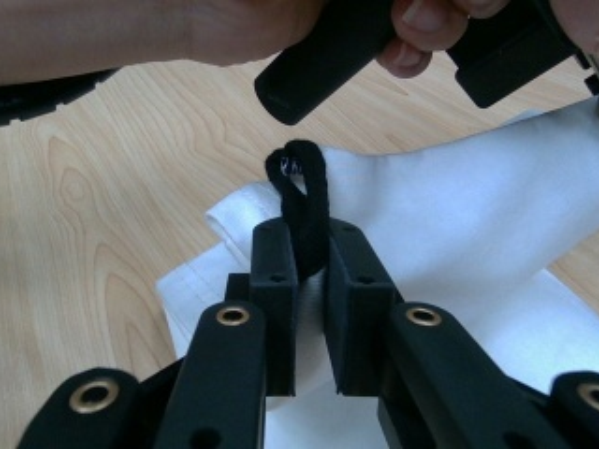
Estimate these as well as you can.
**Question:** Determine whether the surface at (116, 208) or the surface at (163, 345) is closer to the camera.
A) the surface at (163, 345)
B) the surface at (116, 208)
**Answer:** A

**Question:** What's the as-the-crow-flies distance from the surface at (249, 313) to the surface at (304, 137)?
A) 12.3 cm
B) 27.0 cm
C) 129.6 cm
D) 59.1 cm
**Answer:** B

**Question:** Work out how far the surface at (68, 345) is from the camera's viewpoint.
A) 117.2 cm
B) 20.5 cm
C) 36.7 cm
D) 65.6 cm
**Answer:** B

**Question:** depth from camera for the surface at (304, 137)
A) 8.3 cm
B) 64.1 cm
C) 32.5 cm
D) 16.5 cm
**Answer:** C

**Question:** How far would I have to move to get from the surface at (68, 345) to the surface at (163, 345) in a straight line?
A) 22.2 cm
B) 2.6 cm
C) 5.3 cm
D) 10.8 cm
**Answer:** C

